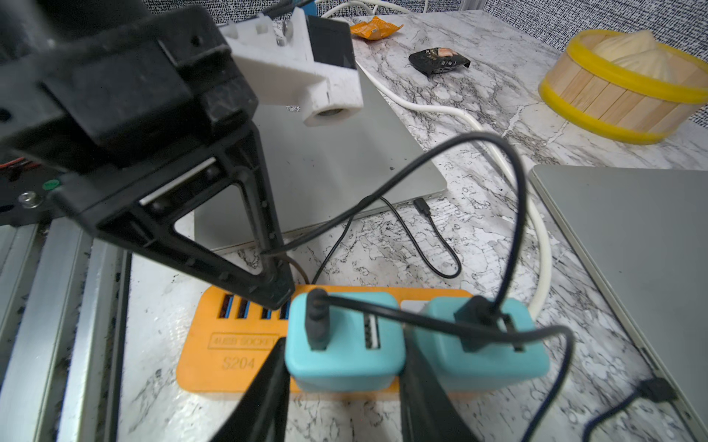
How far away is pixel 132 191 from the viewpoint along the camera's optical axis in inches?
3.24

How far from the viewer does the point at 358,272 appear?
0.19 m

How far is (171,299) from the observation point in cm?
16.3

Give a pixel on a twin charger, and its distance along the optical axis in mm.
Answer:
(486, 356), 89 mm

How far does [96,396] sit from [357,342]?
0.517ft

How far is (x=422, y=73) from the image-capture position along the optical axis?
0.39 meters

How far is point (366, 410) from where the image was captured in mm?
138

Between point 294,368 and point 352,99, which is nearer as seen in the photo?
point 294,368

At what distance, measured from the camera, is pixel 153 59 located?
7.0 cm

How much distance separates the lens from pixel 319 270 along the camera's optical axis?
182 millimetres

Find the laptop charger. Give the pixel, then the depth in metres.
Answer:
(342,367), 0.080 metres

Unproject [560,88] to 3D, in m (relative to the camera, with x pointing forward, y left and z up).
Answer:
(0.336, -0.293, 0.161)

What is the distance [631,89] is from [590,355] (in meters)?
0.29

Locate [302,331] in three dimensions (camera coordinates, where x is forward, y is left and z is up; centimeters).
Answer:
(8.4, 1.5, -3.7)

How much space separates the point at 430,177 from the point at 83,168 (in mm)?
231

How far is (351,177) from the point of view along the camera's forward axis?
23.1 cm

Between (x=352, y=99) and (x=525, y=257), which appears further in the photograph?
(x=525, y=257)

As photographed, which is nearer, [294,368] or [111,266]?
[294,368]

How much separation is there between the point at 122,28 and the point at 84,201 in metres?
0.05
